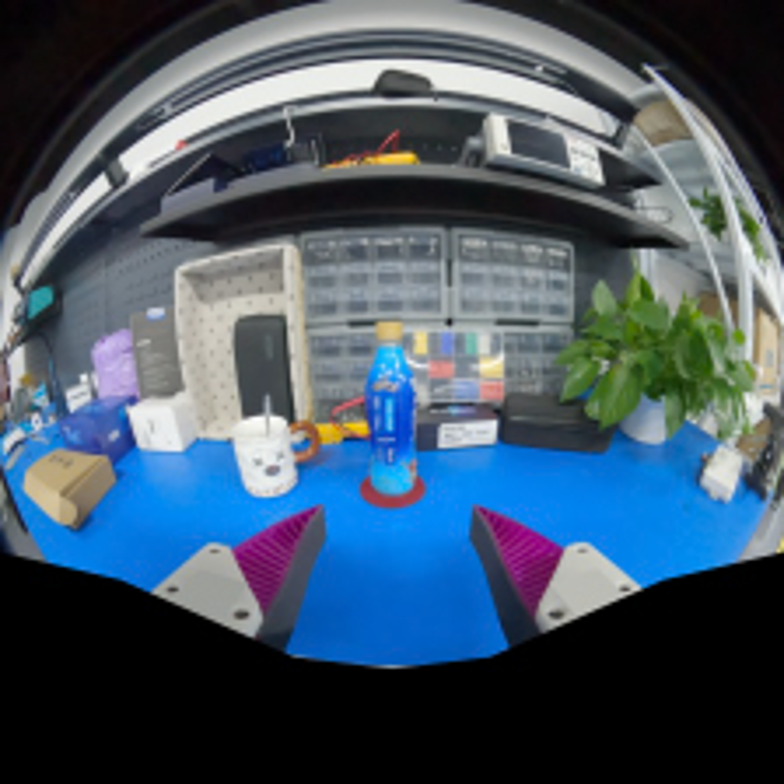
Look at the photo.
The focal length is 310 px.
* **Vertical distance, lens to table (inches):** 10.3
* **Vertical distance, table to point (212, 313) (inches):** 9.5
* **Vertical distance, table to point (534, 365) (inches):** 4.2
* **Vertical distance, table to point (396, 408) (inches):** 5.0
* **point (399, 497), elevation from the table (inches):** 0.0
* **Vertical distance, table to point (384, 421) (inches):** 4.4
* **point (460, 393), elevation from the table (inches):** 3.0
